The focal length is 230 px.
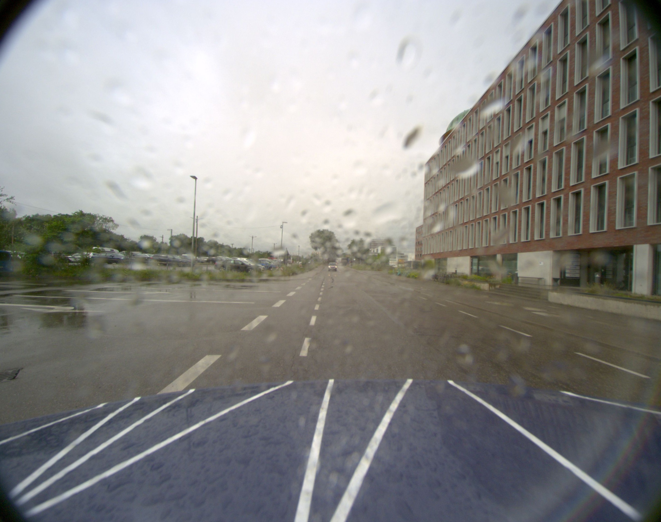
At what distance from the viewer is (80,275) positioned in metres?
16.9

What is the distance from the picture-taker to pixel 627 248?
14.0 meters

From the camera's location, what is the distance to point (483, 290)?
680 inches

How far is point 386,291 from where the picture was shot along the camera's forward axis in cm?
1414

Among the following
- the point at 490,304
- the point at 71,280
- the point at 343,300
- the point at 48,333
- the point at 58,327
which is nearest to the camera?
the point at 48,333

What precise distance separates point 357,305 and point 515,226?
67.1 feet

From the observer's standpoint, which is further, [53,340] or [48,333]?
[48,333]

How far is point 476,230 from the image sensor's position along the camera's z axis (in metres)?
26.9

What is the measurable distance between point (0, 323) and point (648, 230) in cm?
2514

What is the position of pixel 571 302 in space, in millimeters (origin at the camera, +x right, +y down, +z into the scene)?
(11409, 1829, 11030)

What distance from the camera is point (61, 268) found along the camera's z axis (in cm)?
1717

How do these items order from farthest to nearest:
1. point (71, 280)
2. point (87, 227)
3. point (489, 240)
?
point (489, 240)
point (87, 227)
point (71, 280)

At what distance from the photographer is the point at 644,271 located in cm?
1181

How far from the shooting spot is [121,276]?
17.3 metres

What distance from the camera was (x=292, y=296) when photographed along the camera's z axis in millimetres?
11529

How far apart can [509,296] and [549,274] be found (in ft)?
20.1

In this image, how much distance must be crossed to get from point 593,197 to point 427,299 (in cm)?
1296

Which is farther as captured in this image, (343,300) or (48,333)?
(343,300)

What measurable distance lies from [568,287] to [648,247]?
4.83 meters

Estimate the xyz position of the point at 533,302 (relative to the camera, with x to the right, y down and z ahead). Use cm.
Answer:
(1055, 205, 1211)

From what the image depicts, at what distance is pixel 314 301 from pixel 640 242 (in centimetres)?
1699

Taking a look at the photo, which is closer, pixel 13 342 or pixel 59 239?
pixel 13 342

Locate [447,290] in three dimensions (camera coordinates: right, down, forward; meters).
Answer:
(8.55, 1.99, 17.14)
